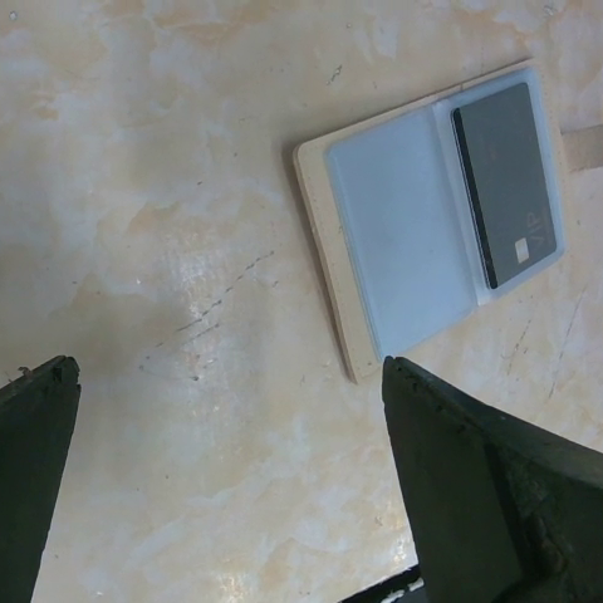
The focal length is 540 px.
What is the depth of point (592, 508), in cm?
6.3
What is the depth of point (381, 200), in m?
0.224
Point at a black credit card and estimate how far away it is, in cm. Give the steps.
Location: (495, 128)
Opposite edges: (489, 96), (524, 270)
Apparent size = sqrt((524 - 489)^2 + (270 - 96)^2) = 177 px
Actual size ≈ 8.4 cm
Depth = focal length * actual size / apparent size = 540 * 8.4 / 177 = 25.6 cm
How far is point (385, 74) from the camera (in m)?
0.229
